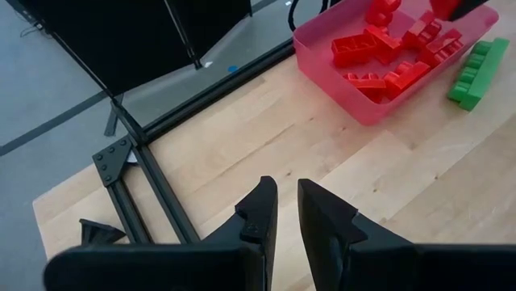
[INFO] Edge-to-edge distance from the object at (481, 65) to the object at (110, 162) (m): 0.25 meters
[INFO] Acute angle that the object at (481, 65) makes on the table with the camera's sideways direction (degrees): 55 degrees
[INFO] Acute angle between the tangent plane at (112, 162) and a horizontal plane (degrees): 3 degrees
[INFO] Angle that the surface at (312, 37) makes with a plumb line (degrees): 10 degrees
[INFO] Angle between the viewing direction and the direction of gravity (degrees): 27 degrees
